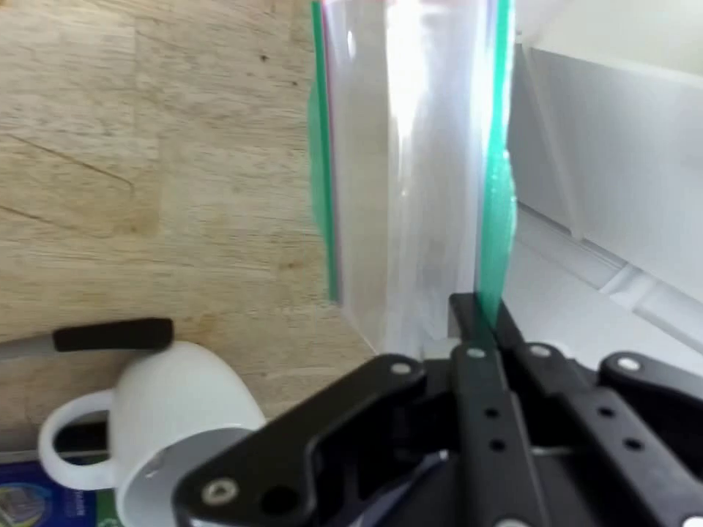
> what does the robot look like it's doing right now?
The gripper is holding the edge of a clear zip bag, seemingly to handle or open it.
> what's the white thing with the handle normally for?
drinking hot drinks like coffee
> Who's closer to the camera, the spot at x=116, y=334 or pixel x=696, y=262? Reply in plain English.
The spot at x=116, y=334 is the nearer one.
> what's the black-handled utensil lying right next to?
the white mug
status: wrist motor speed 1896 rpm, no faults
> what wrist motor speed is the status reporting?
1896 rpm
